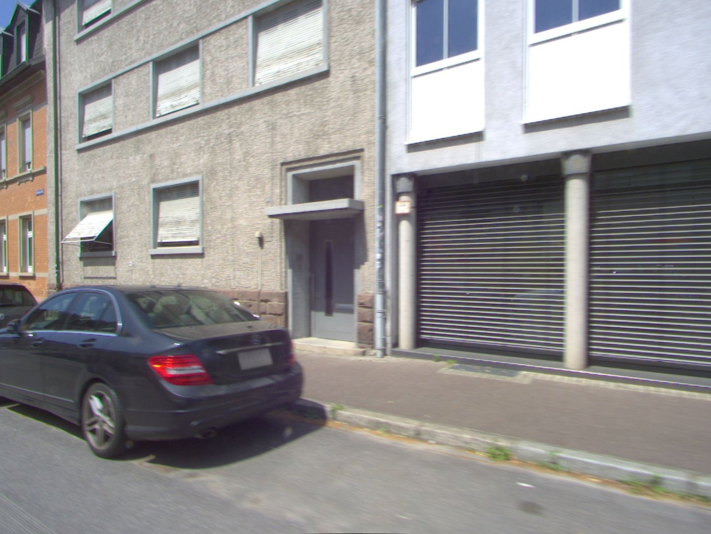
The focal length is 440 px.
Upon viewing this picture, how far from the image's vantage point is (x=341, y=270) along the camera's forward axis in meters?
8.18

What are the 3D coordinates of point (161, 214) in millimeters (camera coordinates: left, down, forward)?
(4789, -1241, 10753)

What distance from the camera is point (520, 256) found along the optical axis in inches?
253

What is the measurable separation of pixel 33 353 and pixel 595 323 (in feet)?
21.7

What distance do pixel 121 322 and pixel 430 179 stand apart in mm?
4869

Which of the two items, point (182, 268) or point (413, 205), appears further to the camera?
point (182, 268)

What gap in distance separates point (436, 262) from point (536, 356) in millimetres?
1998

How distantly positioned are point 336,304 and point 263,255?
177cm

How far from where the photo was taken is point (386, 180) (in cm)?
707

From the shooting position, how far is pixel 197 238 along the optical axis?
9919 millimetres

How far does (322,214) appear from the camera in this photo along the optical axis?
7.52 metres

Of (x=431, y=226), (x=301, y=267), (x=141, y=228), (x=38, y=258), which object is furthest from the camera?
(x=38, y=258)

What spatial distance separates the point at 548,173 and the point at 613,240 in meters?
1.20

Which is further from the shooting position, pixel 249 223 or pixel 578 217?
pixel 249 223

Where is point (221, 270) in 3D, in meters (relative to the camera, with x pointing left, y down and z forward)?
(2.89, 0.08, 9.35)

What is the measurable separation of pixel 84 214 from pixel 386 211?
10.2m

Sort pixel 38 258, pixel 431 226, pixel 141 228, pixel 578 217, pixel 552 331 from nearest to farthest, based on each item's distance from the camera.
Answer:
1. pixel 578 217
2. pixel 552 331
3. pixel 431 226
4. pixel 141 228
5. pixel 38 258

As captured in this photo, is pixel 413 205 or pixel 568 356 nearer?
pixel 568 356

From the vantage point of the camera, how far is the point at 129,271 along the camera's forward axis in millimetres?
11327

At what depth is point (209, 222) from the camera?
31.2 feet

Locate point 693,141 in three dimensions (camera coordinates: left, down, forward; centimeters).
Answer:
(-394, -141, 514)

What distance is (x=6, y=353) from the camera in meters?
4.82

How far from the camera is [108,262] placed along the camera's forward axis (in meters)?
11.9
